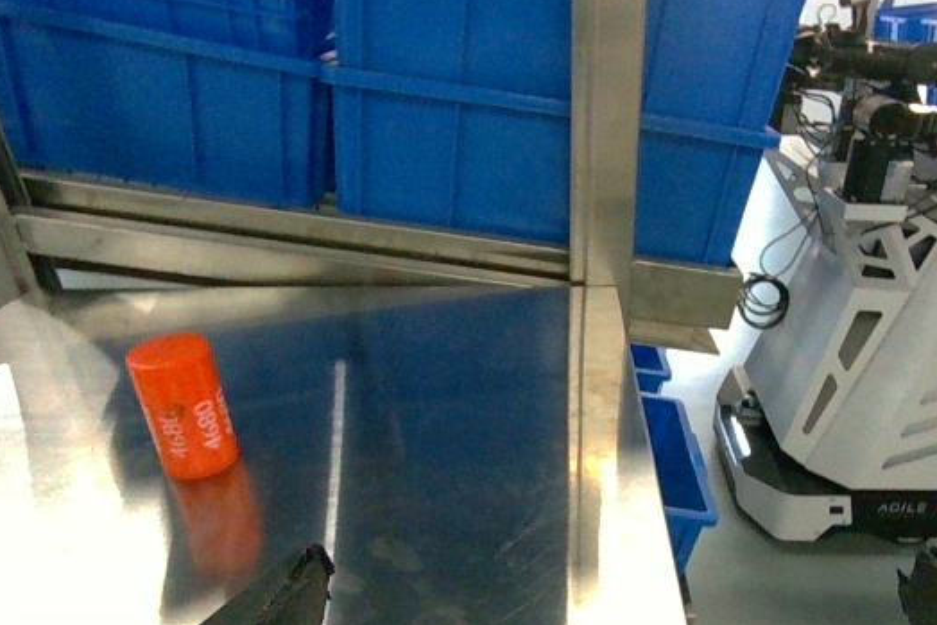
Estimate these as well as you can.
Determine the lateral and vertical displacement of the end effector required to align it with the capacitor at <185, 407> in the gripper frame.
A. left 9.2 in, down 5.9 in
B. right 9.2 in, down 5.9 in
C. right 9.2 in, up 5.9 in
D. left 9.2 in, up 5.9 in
A
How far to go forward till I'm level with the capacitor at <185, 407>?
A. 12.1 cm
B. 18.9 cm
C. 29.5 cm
C
